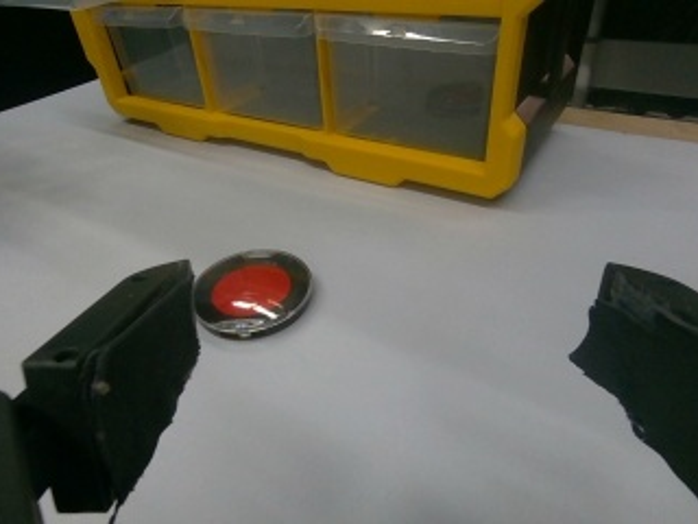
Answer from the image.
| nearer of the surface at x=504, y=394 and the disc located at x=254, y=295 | surface at x=504, y=394 |
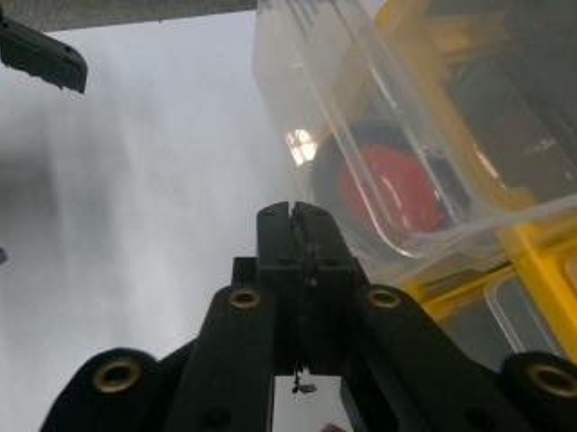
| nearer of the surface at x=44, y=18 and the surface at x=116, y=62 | surface at x=116, y=62 |
